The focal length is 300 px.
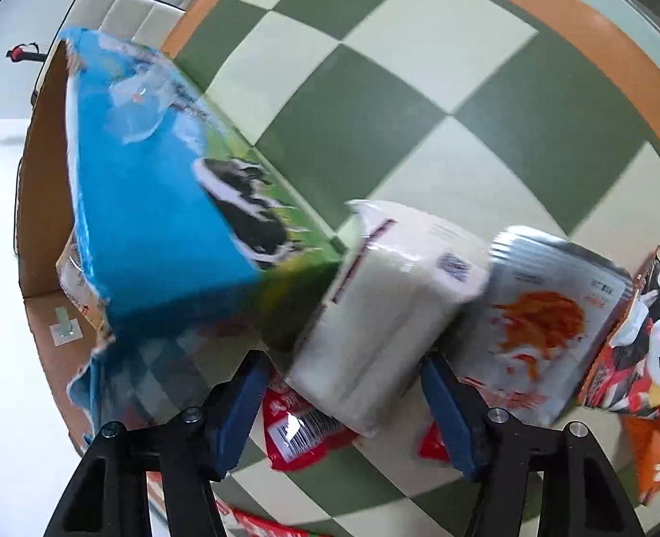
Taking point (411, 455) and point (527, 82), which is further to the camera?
point (411, 455)

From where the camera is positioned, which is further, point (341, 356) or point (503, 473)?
point (341, 356)

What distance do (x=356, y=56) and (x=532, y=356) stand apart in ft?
0.545

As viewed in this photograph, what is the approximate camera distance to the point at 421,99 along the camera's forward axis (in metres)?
0.115

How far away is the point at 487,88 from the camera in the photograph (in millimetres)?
99

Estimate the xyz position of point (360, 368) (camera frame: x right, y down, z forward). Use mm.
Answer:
(11, 36, 101)

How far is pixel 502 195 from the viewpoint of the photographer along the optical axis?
105 mm

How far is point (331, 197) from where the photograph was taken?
0.465 ft

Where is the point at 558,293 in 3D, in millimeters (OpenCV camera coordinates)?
(90, 9, 91)

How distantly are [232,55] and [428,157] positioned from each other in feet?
0.525

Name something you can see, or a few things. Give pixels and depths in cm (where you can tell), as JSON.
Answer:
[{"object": "silver pouch", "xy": [538, 319], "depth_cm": 9.6}, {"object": "orange cartoon bag", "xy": [653, 371]}, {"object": "white soft-sided pack", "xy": [394, 299], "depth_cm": 9.4}]

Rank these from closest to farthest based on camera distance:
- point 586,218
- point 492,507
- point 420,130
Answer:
point 492,507
point 586,218
point 420,130

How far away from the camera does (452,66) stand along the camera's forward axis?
0.105 metres

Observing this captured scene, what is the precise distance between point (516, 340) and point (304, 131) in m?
0.142

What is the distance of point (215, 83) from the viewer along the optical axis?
0.171m

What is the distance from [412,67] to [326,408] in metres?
0.157

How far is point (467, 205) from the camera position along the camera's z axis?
11.3cm

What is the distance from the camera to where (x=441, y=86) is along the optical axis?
0.109 meters
